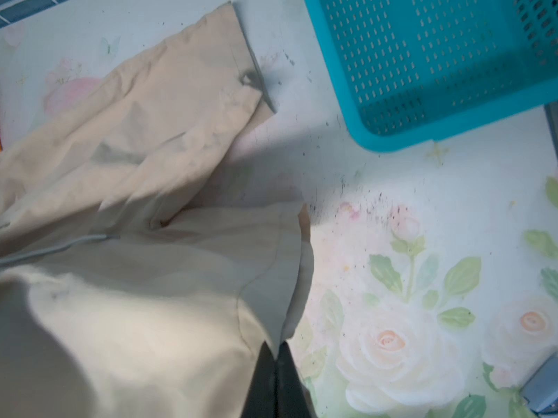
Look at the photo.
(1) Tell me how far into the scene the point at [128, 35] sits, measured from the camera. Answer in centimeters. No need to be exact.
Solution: It's roughly 41 centimeters from the lens.
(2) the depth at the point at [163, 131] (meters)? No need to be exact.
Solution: Close to 0.35 meters.
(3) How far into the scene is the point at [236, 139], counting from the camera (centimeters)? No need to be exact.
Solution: Around 35 centimeters.
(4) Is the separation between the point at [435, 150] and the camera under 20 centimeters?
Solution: No
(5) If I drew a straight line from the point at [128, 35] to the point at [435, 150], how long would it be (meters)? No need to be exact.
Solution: Estimated: 0.51 meters.
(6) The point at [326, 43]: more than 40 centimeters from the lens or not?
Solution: No
